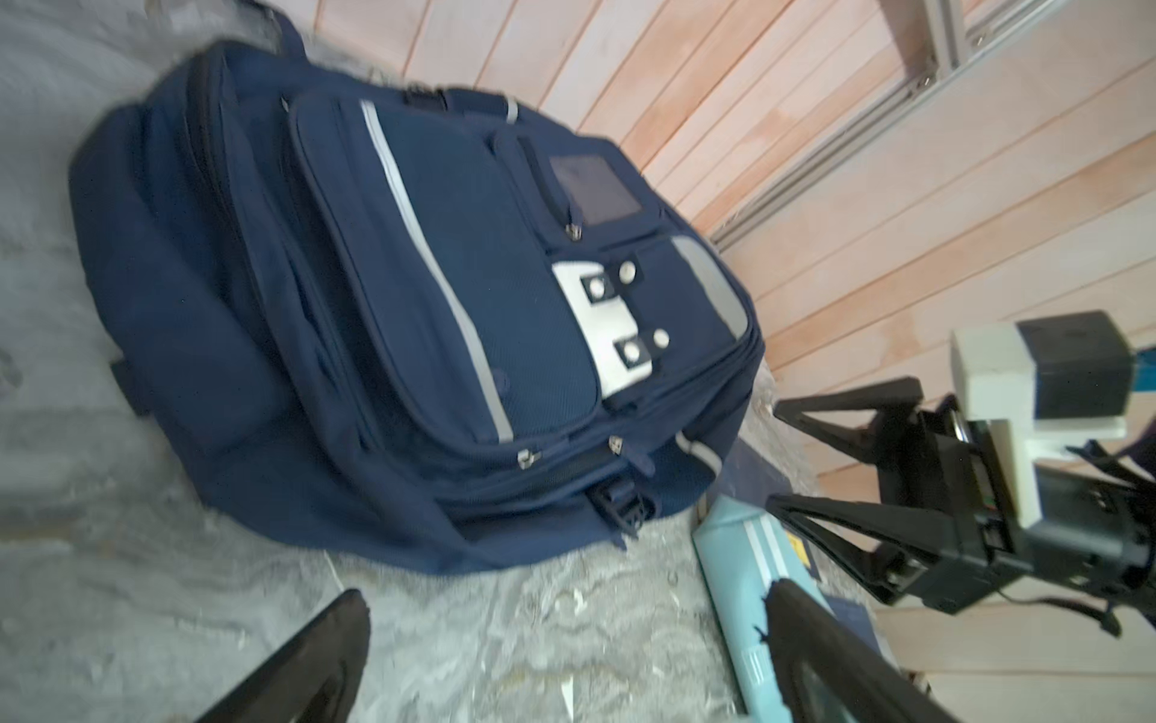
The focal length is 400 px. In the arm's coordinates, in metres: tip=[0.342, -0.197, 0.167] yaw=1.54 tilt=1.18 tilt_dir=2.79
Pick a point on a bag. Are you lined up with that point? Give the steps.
Bag: pixel (435, 337)
Spot straight below the gripper: (368, 642)
Error right in the image ≈ -0.018 m (as if seen from straight overhead; perspective puts the point's pixel right of the landing spot)
Error up in the image ≈ 0.122 m
Image right, in the arm's axes = (cos(yaw), sin(yaw)) = (cos(1.54), sin(1.54)) = (0.031, 1.000)
Image up, in the arm's axes = (-sin(yaw), cos(yaw)) = (-1.000, 0.031)
Move = error right · image right + error up · image up = -0.018 · (0.031, 1.000) + 0.122 · (-1.000, 0.031) = (-0.123, -0.014) m
Goal = tip + move = (0.342, -0.197) + (-0.123, -0.014) = (0.219, -0.211) m
Distance to move = √((-0.123)² + (-0.014)²) = 0.124 m
Lined up (within 0.02 m)? 0.124 ≥ 0.02, so no
